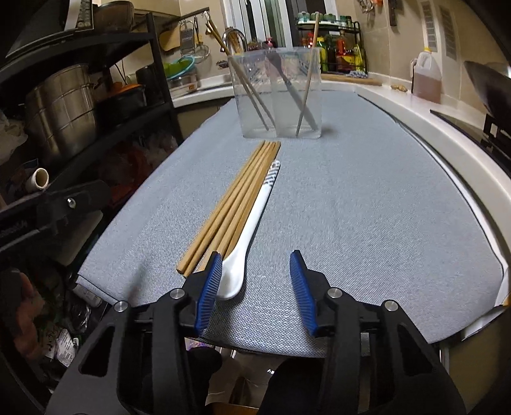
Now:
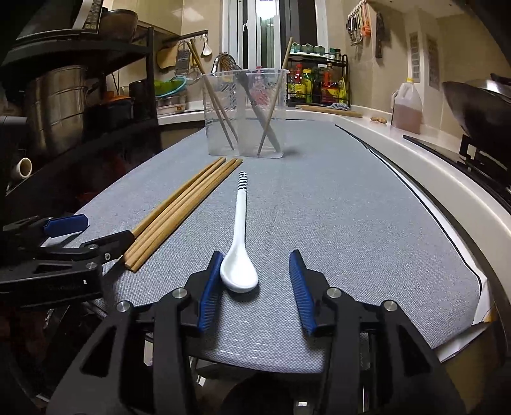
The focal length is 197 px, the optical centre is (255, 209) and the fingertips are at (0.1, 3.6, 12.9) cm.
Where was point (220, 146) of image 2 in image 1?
[252, 127]
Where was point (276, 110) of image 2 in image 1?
[310, 90]
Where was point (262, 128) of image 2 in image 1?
[299, 109]
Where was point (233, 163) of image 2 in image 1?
[274, 147]
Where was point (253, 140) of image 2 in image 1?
[287, 120]
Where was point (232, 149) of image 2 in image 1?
[267, 130]
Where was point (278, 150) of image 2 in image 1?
[316, 130]
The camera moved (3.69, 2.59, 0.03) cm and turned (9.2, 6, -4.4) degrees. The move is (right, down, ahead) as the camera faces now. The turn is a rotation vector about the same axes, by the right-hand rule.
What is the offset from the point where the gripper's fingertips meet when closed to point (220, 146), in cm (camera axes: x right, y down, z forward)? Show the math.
In image 1: (252, 127)
Lens distortion: too large to triangulate
Depth ≈ 34.2 cm
Right of the camera ≈ -6.4 cm
Down from the camera ≈ -11.4 cm
Offset = (right, down, depth) - fingertips = (-6.4, -11.4, 34.2) - (0.1, 3.6, 12.9) = (-6.5, -15.0, 21.3) cm
Between the fingers? no
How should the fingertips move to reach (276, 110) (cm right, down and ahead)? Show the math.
In image 1: (310, 90)
Lens distortion: too large to triangulate
Depth ≈ 29.7 cm
Right of the camera ≈ 3.5 cm
Down from the camera ≈ -16.4 cm
Offset = (right, down, depth) - fingertips = (3.5, -16.4, 29.7) - (0.1, 3.6, 12.9) = (3.4, -20.0, 16.8) cm
Between the fingers? no
